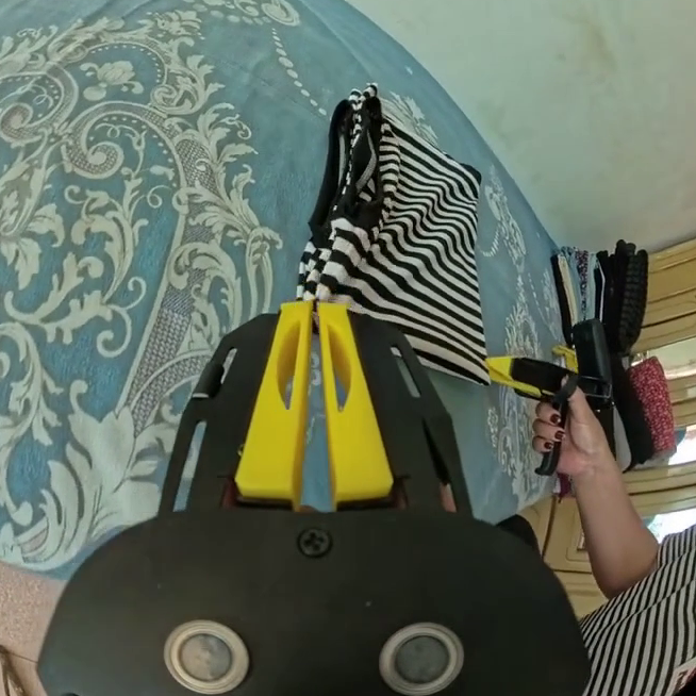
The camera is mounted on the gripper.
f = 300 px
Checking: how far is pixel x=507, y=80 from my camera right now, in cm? 56.3 centimeters from the camera.
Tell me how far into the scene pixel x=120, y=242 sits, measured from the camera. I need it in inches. About 5.6 inches.
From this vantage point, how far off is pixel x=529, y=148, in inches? It's roughly 30.5 inches from the lens.
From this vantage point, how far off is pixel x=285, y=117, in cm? Looks like 24.4 centimeters.
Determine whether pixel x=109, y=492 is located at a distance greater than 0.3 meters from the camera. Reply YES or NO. NO
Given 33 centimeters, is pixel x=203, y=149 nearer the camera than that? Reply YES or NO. YES
